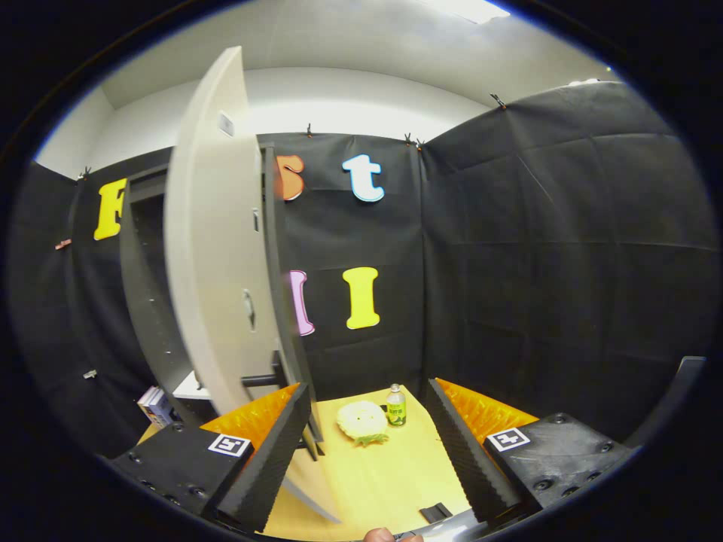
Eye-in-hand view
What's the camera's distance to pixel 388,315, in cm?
The depth is 113.4 cm.
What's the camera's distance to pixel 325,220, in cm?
The depth is 100.3 cm.
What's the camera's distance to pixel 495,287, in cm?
The depth is 84.1 cm.
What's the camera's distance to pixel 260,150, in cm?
The depth is 42.3 cm.
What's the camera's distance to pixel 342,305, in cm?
The depth is 104.8 cm.
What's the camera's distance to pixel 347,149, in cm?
The depth is 102.4 cm.
